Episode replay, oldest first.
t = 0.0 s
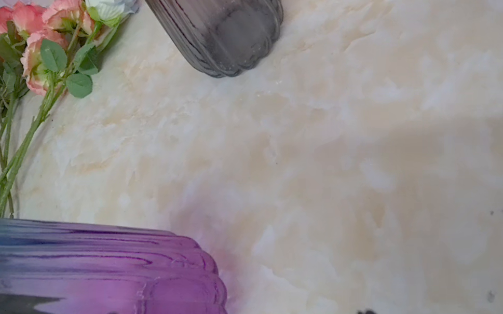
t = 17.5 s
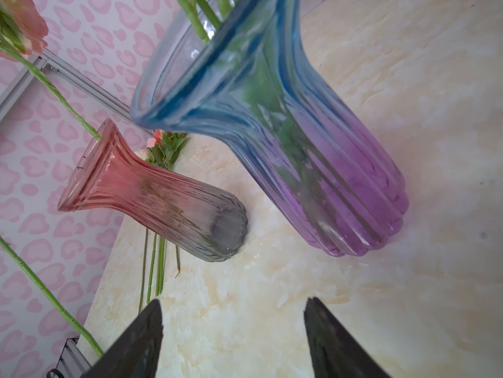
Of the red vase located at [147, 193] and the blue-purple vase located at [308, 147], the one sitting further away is the red vase.
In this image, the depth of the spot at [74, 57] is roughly 63.5 centimetres.
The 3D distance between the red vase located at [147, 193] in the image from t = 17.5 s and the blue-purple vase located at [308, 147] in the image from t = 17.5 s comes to 17.8 centimetres.
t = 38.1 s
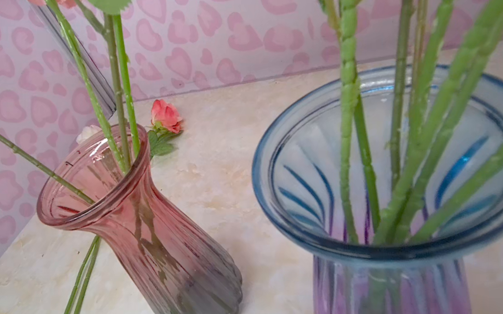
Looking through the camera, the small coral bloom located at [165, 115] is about 61.0 centimetres away.
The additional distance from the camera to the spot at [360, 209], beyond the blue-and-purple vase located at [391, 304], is 2.8 centimetres.
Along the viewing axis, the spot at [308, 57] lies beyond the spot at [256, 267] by 27.3 centimetres.
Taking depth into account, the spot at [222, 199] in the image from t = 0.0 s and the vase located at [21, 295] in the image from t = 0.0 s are 15.7 centimetres apart.
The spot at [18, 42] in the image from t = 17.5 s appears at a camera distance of 19.7 centimetres.
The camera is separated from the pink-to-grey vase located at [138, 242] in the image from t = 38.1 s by 22.8 centimetres.
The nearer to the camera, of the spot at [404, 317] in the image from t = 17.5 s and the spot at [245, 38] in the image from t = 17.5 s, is the spot at [245, 38] in the image from t = 17.5 s.
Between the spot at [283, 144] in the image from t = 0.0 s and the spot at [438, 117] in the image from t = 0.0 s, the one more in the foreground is the spot at [438, 117] in the image from t = 0.0 s.
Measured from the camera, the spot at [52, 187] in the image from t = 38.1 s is 22.1 centimetres away.
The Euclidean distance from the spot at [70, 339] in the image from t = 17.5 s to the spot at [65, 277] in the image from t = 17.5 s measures 16.7 centimetres.
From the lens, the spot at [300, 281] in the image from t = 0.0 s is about 23.1 centimetres away.
